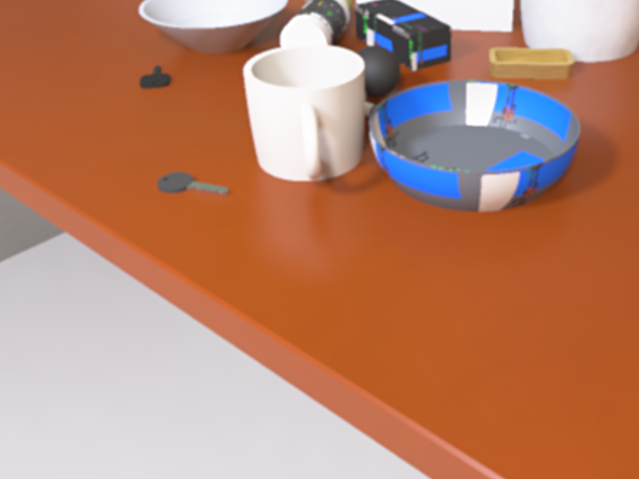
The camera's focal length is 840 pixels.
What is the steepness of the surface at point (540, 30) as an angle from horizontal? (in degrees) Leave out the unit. 82
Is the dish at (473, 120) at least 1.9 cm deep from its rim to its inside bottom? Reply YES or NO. YES
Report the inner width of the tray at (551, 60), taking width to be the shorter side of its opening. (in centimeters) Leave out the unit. 2.8
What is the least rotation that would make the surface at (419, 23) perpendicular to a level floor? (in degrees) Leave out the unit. 90
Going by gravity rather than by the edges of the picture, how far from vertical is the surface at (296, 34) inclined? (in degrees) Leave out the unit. 0
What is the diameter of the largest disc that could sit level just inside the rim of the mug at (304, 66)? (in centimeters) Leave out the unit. 7.3
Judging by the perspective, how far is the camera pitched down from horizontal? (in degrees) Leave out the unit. 34
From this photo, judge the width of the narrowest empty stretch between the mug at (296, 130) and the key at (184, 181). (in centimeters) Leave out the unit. 3.4
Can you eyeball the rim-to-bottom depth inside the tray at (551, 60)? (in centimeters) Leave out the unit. 0.8
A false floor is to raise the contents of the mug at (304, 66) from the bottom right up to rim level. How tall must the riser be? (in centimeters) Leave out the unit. 6.4
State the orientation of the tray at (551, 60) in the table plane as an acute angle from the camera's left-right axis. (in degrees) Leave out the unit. 8
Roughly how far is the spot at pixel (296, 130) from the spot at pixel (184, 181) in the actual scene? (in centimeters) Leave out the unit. 8.8
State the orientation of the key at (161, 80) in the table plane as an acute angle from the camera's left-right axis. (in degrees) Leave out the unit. 85
